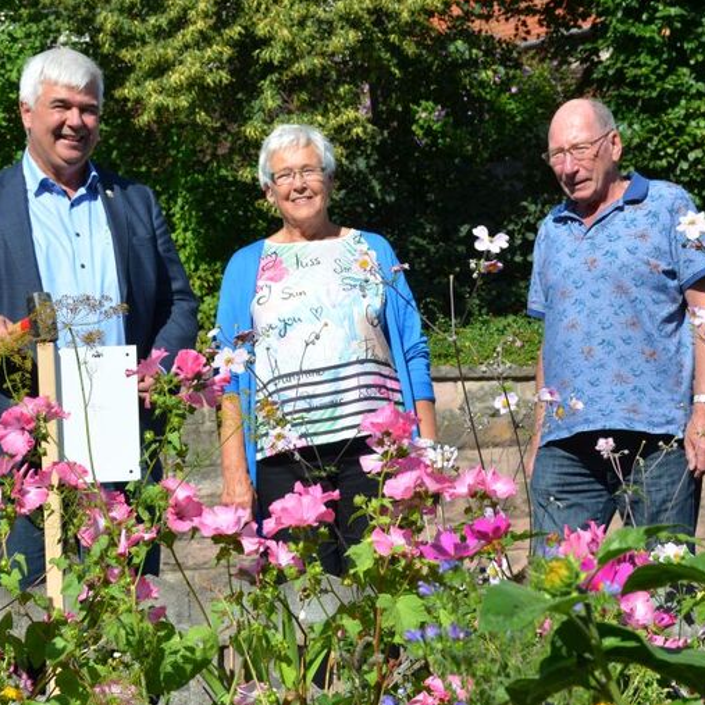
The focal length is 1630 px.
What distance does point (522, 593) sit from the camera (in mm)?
1466

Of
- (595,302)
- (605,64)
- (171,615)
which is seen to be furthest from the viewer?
(605,64)

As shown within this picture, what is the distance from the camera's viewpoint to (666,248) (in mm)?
3997

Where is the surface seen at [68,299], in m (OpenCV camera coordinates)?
(-0.58, -0.11, 3.34)

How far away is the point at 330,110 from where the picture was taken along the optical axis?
35.5 feet

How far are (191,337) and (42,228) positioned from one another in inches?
17.7

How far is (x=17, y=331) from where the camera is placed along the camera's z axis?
2.99 metres

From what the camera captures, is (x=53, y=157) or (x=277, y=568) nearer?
(x=277, y=568)

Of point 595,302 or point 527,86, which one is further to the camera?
point 527,86

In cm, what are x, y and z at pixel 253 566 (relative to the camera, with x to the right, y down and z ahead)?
(-15, 31, 239)

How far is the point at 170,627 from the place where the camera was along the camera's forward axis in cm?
234

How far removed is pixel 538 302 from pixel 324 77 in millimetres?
6901

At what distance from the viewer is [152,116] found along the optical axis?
10916 mm

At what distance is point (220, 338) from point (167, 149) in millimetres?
8487

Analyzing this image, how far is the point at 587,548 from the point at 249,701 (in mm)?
534

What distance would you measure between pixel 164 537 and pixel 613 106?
26.5 feet

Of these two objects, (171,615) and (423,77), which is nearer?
(171,615)

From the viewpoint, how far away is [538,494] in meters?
4.12

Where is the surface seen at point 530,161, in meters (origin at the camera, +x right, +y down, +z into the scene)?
(1.26, -1.34, 11.49)

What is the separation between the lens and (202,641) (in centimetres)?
235

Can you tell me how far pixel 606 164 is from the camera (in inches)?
160

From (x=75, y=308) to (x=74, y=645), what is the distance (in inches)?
31.3

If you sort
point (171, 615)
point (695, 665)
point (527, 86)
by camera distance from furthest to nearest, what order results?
point (527, 86) → point (171, 615) → point (695, 665)
